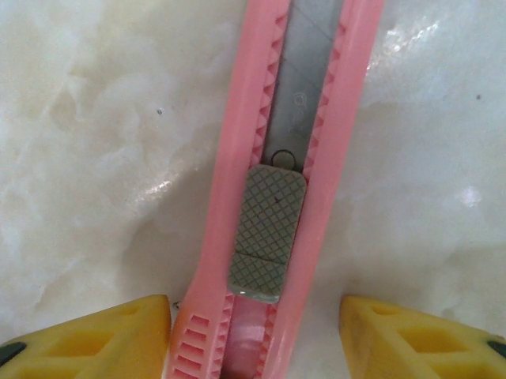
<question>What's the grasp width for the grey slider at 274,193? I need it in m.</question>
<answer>0.013</answer>
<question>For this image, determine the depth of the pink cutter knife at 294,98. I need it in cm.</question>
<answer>7.4</answer>
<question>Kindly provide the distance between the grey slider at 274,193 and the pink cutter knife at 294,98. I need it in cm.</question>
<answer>2.3</answer>
